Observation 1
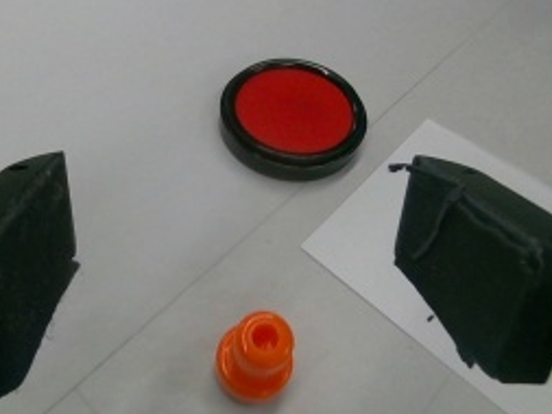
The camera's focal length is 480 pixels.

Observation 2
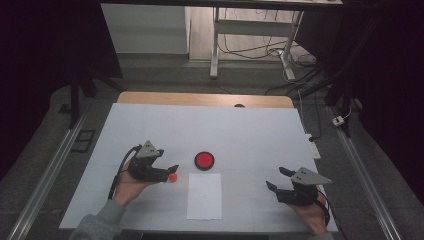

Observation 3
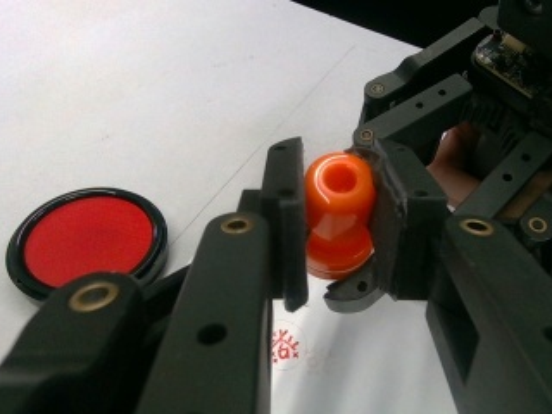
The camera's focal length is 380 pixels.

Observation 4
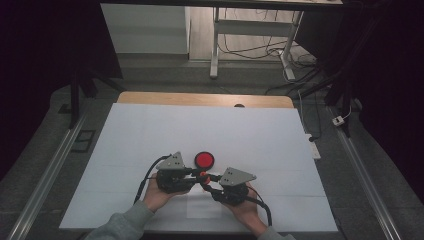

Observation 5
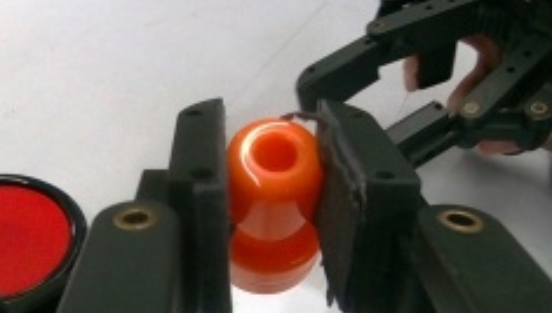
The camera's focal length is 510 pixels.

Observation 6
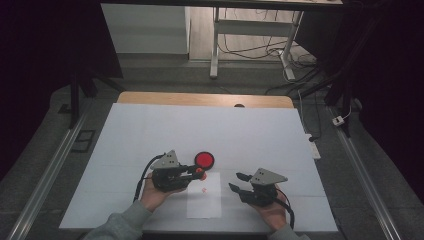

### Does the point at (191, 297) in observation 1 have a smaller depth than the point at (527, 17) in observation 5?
Yep.

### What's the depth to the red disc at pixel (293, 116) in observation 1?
224 millimeters.

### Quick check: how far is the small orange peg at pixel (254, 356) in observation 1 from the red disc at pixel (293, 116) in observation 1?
123 millimeters.

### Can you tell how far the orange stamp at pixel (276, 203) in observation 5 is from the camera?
97 millimeters.

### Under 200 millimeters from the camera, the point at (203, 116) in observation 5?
Yep.

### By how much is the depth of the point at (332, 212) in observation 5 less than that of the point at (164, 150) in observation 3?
161 millimeters.

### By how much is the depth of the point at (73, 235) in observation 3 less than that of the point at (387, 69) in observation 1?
82 millimeters.

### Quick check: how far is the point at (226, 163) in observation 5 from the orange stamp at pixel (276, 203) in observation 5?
13 millimeters.

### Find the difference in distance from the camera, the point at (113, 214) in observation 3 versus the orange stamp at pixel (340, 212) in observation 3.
103 millimeters.

